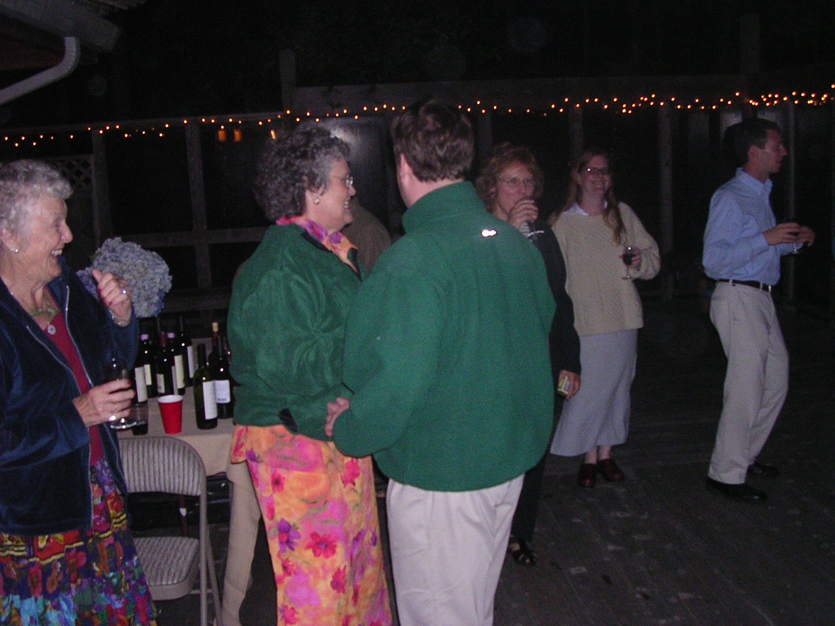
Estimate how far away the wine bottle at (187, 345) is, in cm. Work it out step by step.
Edge pixels: (179, 316), (191, 384)
True size: about 30.9 cm
Size in the image = sqrt((191 - 179)^2 + (384 - 316)^2) = 69 px
Focal length: about 920 px
Distance from the camera = focal length * true size / size in the image = 920 * 30.9 / 69 = 412.0 cm
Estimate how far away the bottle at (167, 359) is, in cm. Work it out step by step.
Edge pixels: (161, 331), (167, 395)
True size: about 26.4 cm
Size in the image = sqrt((167 - 161)^2 + (395 - 331)^2) = 64 px
Distance from the camera = focal length * true size / size in the image = 920 * 26.4 / 64 = 379.5 cm
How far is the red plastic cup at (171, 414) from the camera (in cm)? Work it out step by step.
Edge pixels: (170, 394), (170, 434)
True size: about 13.9 cm
Size in the image = 434 - 394 = 40 px
Distance from the camera = focal length * true size / size in the image = 920 * 13.9 / 40 = 319.7 cm
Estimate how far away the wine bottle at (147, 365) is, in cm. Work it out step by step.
Edge pixels: (146, 333), (148, 397)
True size: about 27.7 cm
Size in the image = sqrt((148 - 146)^2 + (397 - 333)^2) = 64 px
Distance from the camera = focal length * true size / size in the image = 920 * 27.7 / 64 = 398.2 cm
